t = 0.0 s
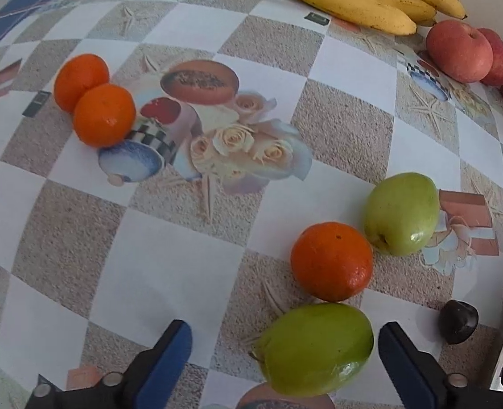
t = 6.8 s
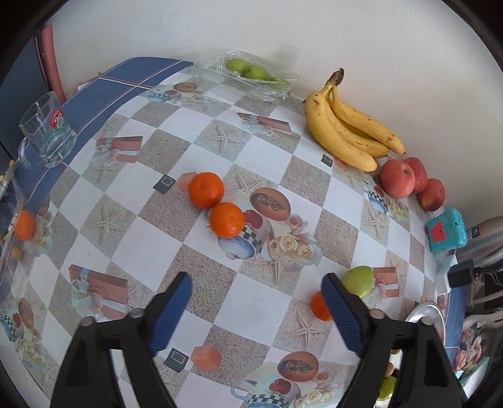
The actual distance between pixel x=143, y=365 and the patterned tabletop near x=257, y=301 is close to 16 centimeters.
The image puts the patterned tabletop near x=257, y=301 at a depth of 19 centimeters.
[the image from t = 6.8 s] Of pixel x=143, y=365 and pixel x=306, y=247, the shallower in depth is pixel x=143, y=365.
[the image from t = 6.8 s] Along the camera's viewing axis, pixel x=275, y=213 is 23 centimeters out.
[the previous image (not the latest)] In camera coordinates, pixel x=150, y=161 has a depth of 14 centimeters.
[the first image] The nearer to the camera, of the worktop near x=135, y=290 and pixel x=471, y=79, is the worktop near x=135, y=290.
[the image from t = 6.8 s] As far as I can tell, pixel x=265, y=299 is 19 centimeters from the camera.
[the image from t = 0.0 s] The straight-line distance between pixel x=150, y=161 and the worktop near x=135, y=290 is 7 centimeters.
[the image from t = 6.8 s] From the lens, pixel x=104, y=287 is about 15 centimeters away.
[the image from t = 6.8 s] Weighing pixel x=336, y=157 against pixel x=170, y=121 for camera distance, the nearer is pixel x=170, y=121.
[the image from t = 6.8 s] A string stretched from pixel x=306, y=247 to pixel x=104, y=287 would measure 24 centimeters.
